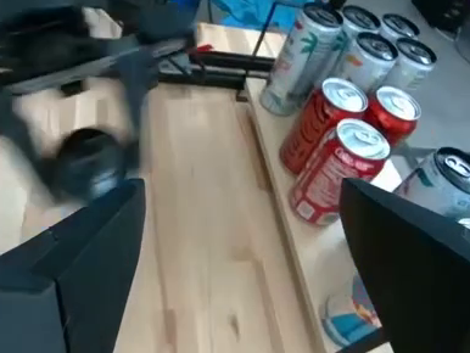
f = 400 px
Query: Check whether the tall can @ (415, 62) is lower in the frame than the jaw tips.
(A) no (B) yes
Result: A
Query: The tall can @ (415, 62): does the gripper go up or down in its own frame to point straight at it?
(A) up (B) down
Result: B
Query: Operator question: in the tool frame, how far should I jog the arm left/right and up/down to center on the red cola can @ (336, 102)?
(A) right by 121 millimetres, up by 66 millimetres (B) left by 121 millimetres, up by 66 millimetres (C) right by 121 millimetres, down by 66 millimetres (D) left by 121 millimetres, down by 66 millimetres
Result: C
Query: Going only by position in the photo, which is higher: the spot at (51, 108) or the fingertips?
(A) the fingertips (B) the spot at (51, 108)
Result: B
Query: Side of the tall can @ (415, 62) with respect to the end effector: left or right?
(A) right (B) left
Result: A
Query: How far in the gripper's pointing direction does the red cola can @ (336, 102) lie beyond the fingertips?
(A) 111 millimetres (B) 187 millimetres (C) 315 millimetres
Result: C
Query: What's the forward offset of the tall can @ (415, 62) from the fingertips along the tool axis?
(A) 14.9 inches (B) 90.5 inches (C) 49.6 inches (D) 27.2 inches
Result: A
